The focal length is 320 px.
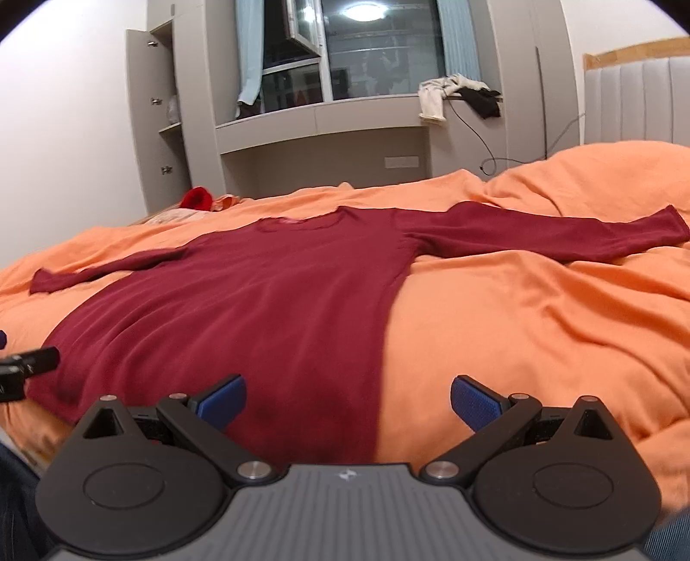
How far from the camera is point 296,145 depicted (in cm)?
229.2

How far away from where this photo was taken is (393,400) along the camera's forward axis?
0.204 meters

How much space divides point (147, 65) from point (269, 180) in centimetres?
150.6

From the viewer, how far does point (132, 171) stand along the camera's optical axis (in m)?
1.739

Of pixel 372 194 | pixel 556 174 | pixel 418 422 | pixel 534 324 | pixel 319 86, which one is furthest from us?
pixel 319 86

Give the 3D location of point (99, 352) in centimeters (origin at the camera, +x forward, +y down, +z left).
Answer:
(24.6, 4.8, 25.3)

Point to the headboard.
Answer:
(638,104)

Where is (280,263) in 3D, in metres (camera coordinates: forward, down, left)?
(0.378, -0.050, 0.087)

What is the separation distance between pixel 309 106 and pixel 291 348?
6.384 ft

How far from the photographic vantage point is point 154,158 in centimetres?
191.3

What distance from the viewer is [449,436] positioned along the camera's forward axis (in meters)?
0.189

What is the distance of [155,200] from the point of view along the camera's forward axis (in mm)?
2003

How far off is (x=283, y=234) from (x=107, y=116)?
2.093m

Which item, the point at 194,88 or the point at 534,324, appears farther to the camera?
the point at 194,88

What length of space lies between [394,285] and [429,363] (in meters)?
0.114

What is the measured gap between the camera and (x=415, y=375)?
0.695 feet

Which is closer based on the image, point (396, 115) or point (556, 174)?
point (556, 174)

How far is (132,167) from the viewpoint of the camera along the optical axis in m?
1.732
